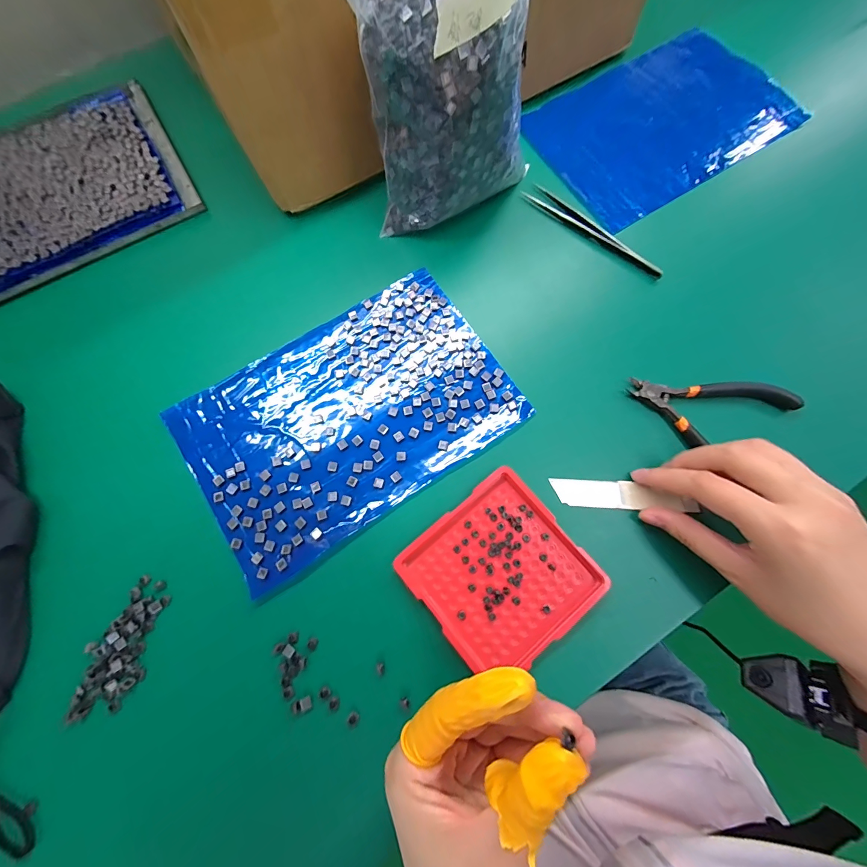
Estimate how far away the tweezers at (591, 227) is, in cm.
30.3
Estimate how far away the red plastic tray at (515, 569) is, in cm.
23.6
